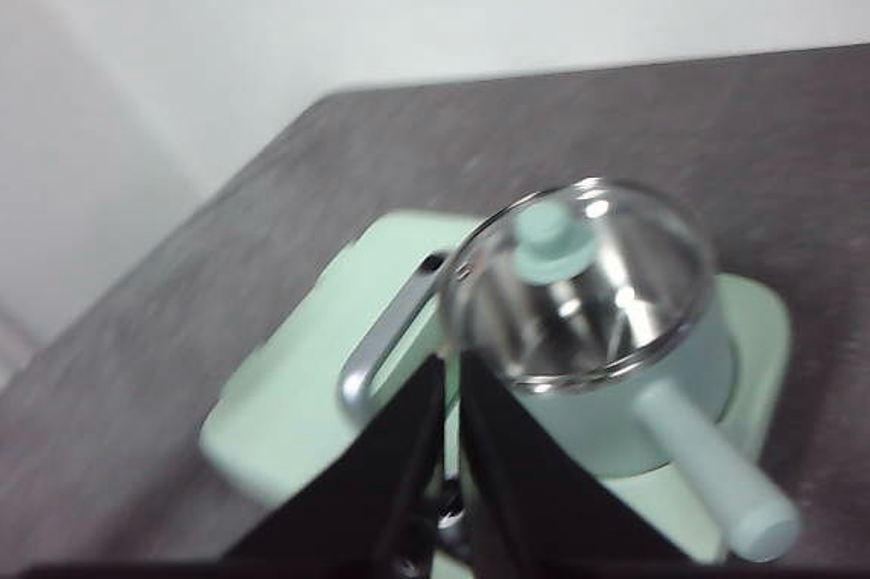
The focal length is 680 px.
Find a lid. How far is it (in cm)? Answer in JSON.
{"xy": [604, 301], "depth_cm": 40.9}
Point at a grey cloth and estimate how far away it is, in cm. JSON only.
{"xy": [793, 149], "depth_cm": 60.8}
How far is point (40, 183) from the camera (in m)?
1.402
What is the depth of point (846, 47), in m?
0.691
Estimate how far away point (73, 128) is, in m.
1.428
